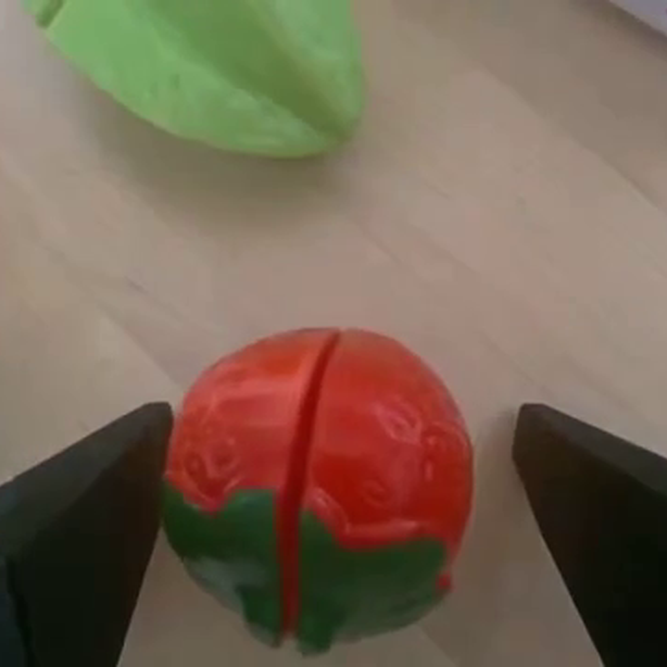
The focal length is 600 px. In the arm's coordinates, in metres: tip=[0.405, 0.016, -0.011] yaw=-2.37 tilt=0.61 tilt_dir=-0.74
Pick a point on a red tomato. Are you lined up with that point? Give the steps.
Red tomato: at (312, 486)
Going straight down, the gripper lands at: (358, 431)
Offset right in the image ≈ -0.007 m
Offset up in the image ≈ -0.010 m
Image right, in the arm's axes = (cos(yaw), sin(yaw)) = (cos(-2.37), sin(-2.37)) = (-0.717, -0.697)
Image up, in the arm's axes = (-sin(yaw), cos(yaw)) = (0.697, -0.717)
Move = offset right × image right + offset up × image up = -0.007 × (-0.717, -0.697) + (-0.010) × (0.697, -0.717) = (-0.002, 0.012) m
Goal = tip + move = (0.405, 0.016) + (-0.002, 0.012) = (0.403, 0.028) m
Distance to move = √((-0.002)² + 0.012²) = 0.012 m
Lined up (within 0.02 m)? 0.012 < 0.02, so yes
